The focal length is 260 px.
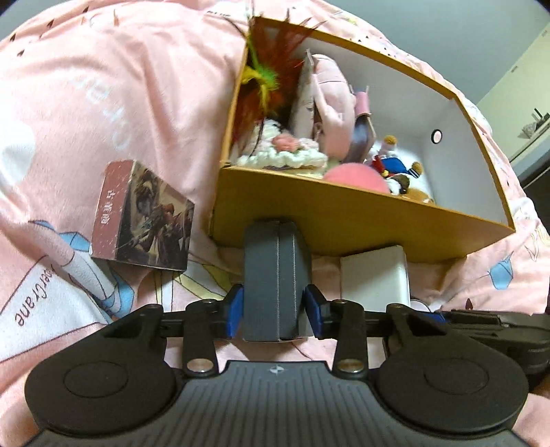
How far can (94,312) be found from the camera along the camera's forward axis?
101mm

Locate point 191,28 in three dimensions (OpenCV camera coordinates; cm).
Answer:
(-12.2, -28.7, 26.7)

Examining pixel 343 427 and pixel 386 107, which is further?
pixel 386 107

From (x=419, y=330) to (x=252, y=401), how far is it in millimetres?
65

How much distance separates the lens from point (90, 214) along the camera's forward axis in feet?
0.384

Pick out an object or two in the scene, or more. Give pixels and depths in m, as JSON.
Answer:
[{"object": "dark grey box", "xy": [275, 275], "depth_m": 0.147}, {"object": "printed card box", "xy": [144, 217], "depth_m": 0.140}, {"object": "orange storage box", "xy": [344, 224], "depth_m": 0.175}]

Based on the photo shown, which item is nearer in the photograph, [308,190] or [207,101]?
[308,190]

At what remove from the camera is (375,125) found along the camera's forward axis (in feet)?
1.130

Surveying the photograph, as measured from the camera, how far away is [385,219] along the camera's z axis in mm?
169

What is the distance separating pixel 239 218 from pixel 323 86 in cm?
16.3

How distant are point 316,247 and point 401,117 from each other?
0.863ft

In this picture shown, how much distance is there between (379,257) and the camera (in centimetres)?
21.2

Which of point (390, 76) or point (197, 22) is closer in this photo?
point (390, 76)

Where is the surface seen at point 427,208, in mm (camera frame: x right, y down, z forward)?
(102, -14, 152)

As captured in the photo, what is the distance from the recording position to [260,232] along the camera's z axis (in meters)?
0.161

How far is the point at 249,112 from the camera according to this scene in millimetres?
175

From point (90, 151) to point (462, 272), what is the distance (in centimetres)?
39.0

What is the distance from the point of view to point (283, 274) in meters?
0.147
